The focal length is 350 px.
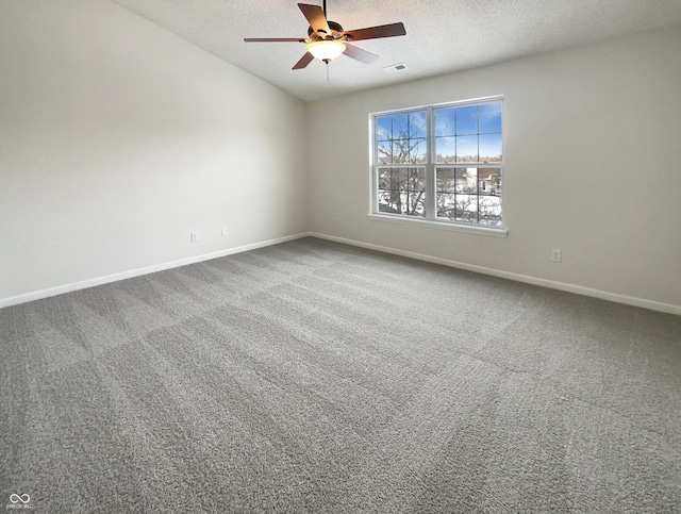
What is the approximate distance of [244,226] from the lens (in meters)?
5.79

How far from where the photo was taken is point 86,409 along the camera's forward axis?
2016 mm

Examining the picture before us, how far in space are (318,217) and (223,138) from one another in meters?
2.17

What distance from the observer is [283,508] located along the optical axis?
1414 mm

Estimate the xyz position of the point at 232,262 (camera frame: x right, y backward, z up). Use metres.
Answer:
(-1.57, -5.13, -0.08)

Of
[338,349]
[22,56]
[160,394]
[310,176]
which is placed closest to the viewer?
[160,394]

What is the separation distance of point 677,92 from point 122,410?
4.82 m

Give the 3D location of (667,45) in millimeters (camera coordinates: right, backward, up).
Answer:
(2817, -3043, 1823)

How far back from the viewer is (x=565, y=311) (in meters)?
3.33

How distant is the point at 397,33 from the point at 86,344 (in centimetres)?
334

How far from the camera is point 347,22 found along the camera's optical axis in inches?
144

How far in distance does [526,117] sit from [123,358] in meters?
4.49

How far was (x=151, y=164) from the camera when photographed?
457cm

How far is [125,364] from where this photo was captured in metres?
2.49

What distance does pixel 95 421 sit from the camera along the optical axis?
191cm

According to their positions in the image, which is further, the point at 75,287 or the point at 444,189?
the point at 444,189

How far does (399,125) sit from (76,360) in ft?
15.8

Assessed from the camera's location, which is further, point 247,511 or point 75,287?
point 75,287

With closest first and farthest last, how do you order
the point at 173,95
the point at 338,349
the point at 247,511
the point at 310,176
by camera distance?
the point at 247,511 < the point at 338,349 < the point at 173,95 < the point at 310,176

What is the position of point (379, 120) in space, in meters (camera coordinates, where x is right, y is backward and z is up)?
(0.62, -5.62, 2.17)

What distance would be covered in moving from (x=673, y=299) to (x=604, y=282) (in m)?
0.52

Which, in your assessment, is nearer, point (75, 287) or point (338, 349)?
point (338, 349)

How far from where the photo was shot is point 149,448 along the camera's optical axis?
172 centimetres
